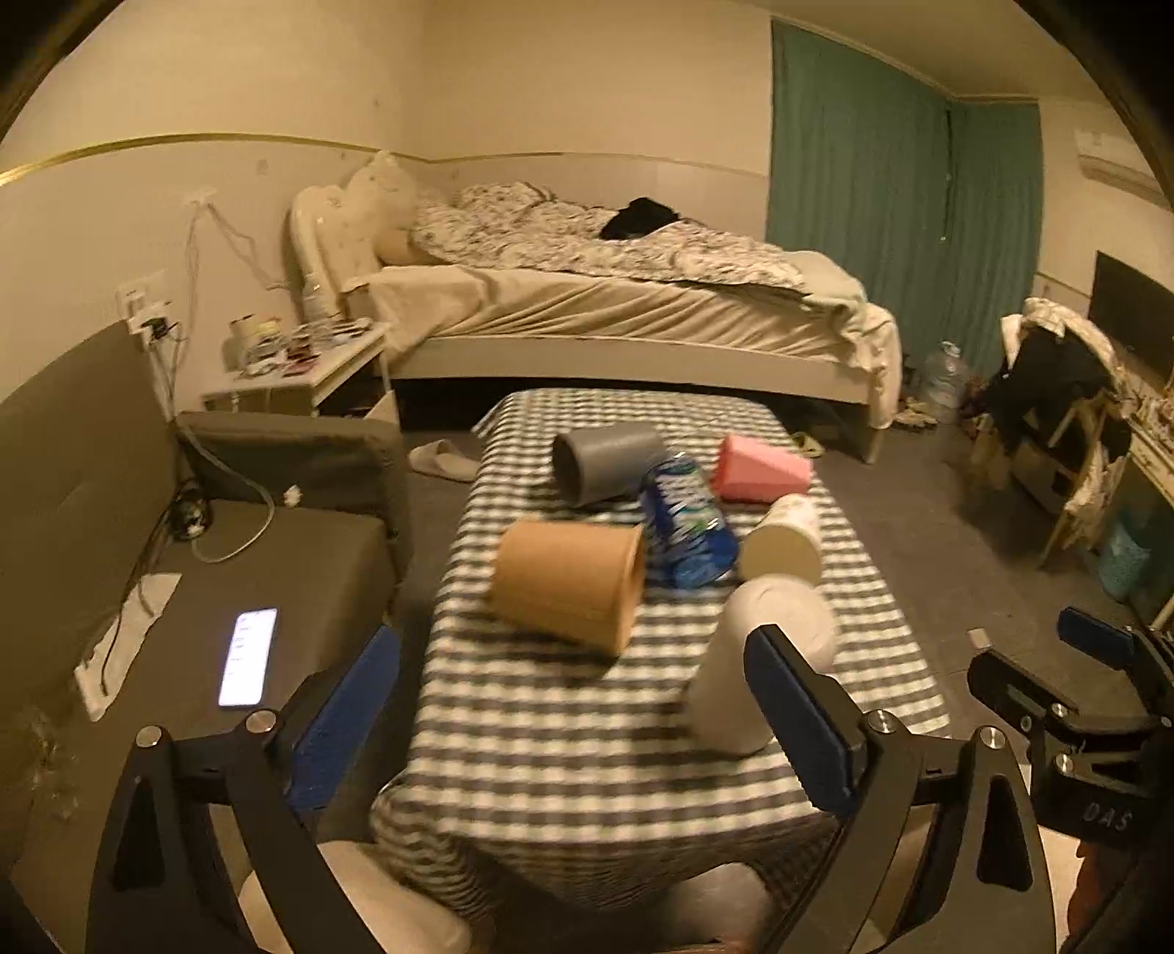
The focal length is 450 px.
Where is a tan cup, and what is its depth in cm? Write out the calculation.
Pixel: (572, 581)
Endpoints: (559, 636), (578, 522)
Size in pixels = √((578 − 559)² + (636 − 522)²) = 116 px
Actual size ≈ 7.6 cm
Depth = focal length × actual size / size in pixels = 450 × 7.6 / 116 = 29.5 cm
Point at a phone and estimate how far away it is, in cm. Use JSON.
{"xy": [242, 684], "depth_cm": 44.0}
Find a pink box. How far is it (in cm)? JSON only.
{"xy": [756, 472], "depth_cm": 42.1}
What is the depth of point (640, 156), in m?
2.091
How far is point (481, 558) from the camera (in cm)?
37.9
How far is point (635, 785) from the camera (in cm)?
22.7
